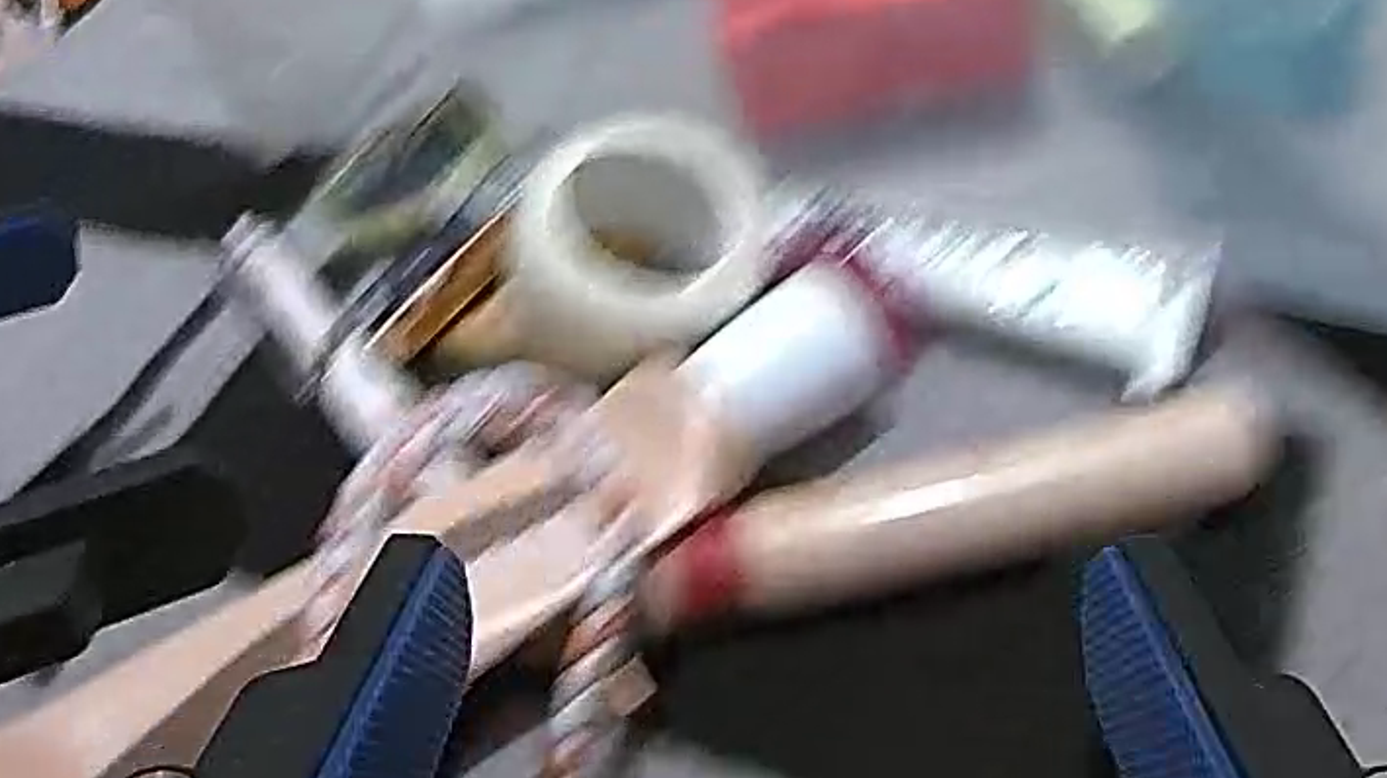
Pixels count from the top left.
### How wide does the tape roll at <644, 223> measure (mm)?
Roughly 37 mm

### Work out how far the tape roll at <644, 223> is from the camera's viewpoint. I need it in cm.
Roughly 18.3 cm

